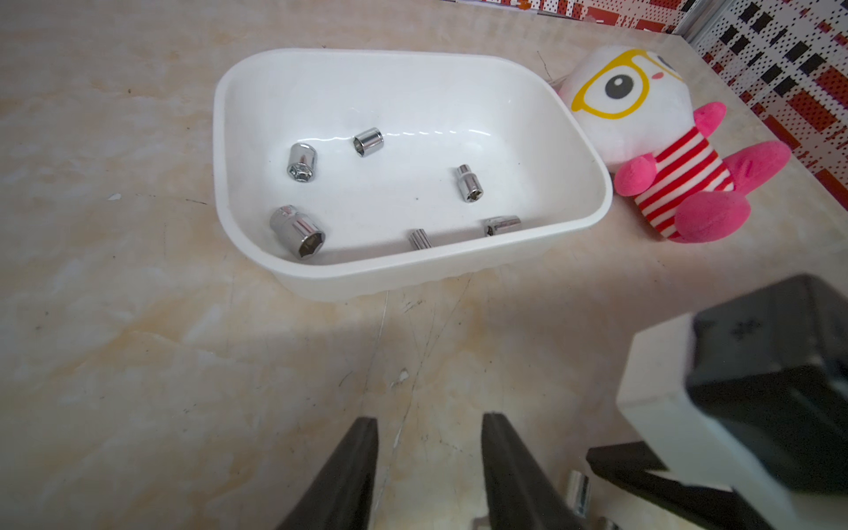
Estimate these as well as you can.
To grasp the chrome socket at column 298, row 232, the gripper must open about 2cm.
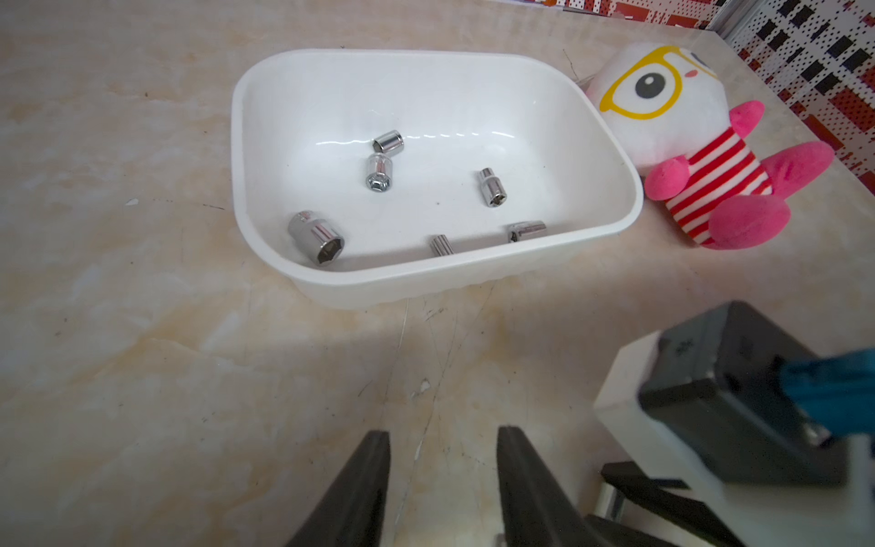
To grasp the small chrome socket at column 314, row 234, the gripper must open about 2cm.
